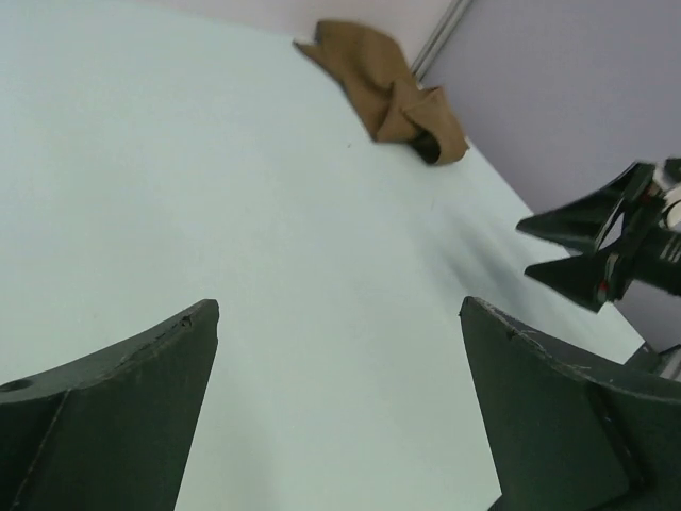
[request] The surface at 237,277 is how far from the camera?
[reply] about 0.350 metres
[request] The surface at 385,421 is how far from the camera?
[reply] about 0.331 metres
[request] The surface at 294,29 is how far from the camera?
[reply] about 0.700 metres
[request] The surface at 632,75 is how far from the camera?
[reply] about 0.651 metres
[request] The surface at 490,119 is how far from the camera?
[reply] about 0.827 metres
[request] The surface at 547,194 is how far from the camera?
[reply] about 0.766 metres
